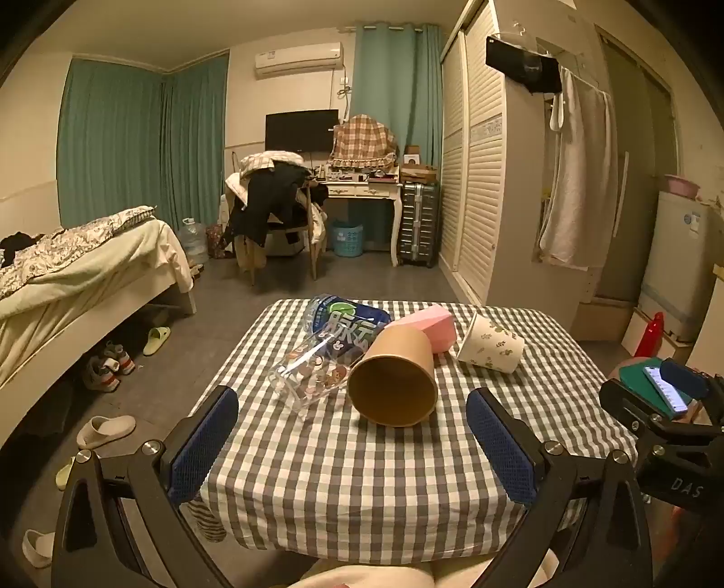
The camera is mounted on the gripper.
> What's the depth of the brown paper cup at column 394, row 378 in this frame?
31.7 cm
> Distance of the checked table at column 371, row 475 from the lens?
21.3 cm
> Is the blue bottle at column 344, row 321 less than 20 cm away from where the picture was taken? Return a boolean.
false
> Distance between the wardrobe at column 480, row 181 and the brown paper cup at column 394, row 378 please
153.0 cm
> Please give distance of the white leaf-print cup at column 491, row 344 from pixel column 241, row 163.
169.4 cm
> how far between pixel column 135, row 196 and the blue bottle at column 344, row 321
330.7 cm
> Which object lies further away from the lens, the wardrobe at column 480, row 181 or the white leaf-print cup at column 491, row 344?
the wardrobe
